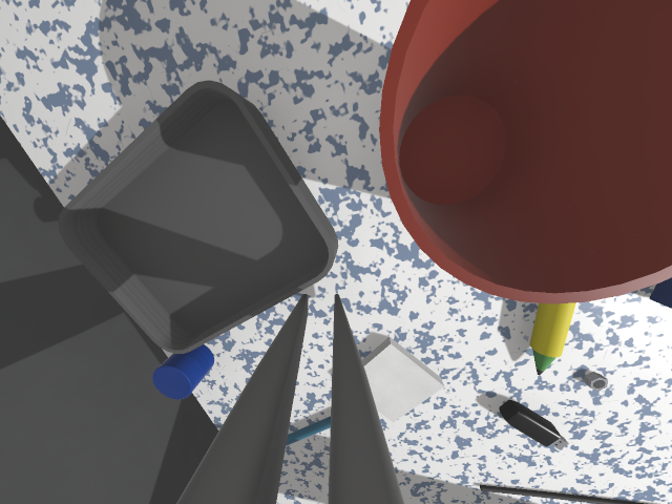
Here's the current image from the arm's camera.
- Say which is more distant from the camera: the cup @ (534, 143) or the nut @ (595, 381).
- The nut
- between the marker @ (550, 333) and the cylinder @ (183, 372) which is further from camera
- The cylinder
- Depth of the spot at (330, 311) from the viewer? (in centimeters)
- Roughly 16.6 cm
